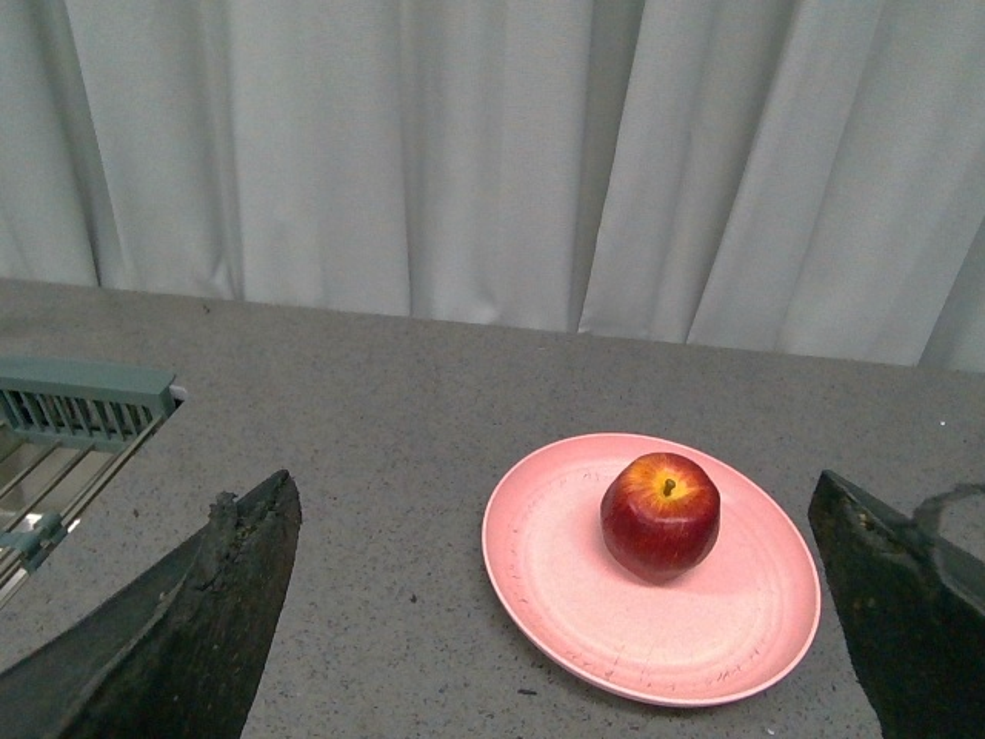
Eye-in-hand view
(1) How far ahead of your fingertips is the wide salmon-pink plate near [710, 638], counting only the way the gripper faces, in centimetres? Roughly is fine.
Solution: 18cm
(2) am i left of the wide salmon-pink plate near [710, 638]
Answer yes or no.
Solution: yes
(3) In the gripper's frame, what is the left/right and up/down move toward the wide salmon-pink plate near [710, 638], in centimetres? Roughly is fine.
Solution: right: 13cm, then down: 27cm
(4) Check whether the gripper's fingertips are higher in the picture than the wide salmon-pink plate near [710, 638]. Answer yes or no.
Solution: yes
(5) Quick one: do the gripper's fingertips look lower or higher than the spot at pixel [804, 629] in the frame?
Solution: higher
